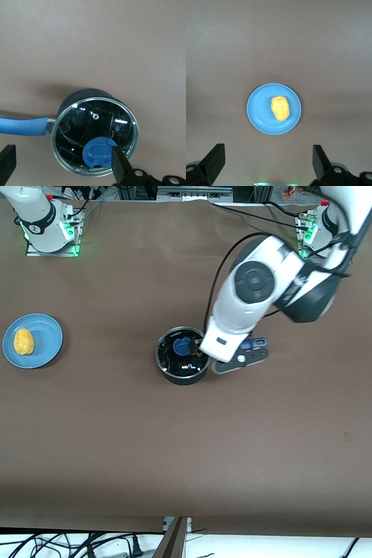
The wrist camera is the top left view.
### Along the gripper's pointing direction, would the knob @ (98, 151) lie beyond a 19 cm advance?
No

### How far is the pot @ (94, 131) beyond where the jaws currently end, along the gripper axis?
The axial distance from the jaws to the pot @ (94, 131) is 13.8 cm.

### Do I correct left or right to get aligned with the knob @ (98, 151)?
Compared with the jaws, the knob @ (98, 151) is off to the right.

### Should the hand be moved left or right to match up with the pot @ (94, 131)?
Relative to the end effector, the pot @ (94, 131) falls on the right.

